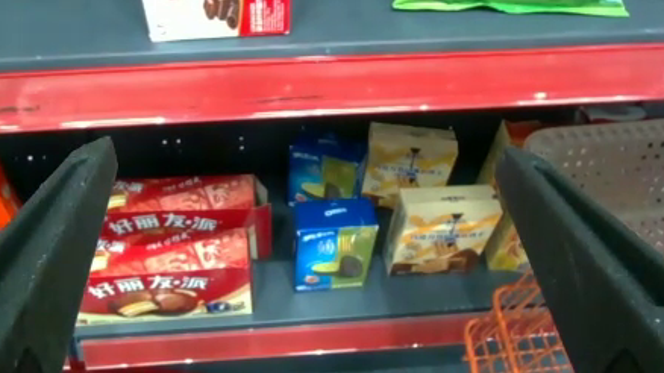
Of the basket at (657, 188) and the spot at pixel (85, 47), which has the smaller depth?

The spot at pixel (85, 47), I think.

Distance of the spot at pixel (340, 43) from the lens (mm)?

Maybe 314 mm.

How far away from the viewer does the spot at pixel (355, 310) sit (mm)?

Roughly 633 mm.

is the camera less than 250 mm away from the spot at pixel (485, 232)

no

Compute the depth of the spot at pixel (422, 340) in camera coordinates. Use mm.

Roughly 664 mm.

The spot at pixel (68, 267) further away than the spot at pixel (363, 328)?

no

